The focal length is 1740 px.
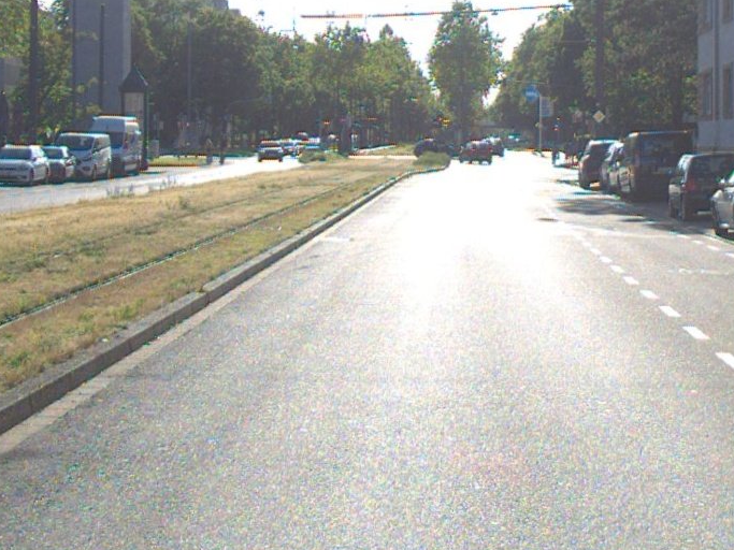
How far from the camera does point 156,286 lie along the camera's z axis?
62.1 ft

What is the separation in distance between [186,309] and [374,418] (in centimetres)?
627

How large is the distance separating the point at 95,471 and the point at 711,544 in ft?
10.9

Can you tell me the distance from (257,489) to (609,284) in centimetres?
1362

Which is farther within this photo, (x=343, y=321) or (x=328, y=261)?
(x=328, y=261)

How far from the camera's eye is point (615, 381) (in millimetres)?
12215

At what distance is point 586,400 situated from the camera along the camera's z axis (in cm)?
1134

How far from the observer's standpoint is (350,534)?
7.41 m

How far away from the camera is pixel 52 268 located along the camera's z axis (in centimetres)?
2073

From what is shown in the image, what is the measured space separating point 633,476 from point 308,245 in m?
19.3

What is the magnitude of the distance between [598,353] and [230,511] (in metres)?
6.61

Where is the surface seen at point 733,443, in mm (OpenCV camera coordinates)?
(2066, 905, 9745)

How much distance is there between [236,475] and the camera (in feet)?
29.0

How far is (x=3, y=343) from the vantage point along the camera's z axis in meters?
13.2

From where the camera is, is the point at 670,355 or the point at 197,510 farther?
the point at 670,355

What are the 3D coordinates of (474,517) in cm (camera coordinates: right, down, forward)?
(48, 102, 781)

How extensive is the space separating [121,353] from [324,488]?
467 centimetres

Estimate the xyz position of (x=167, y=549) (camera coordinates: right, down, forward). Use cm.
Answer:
(-81, 107, 734)

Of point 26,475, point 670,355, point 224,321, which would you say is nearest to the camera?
point 26,475

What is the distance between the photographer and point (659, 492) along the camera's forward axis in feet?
27.3

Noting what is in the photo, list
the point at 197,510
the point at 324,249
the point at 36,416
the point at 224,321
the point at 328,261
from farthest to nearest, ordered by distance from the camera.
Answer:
the point at 324,249 > the point at 328,261 > the point at 224,321 > the point at 36,416 > the point at 197,510

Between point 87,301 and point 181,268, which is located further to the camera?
point 181,268

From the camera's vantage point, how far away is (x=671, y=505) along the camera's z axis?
8.01 metres
